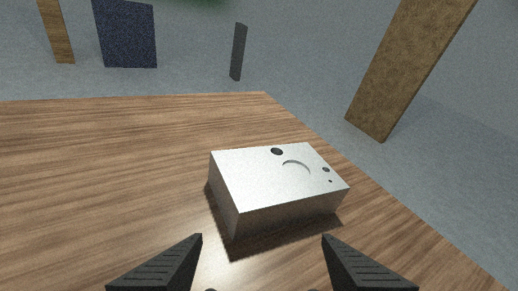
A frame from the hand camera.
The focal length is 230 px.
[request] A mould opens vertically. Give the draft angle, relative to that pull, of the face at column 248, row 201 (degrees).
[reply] About 90 deg.
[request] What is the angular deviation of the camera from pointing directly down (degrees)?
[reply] About 57 deg.
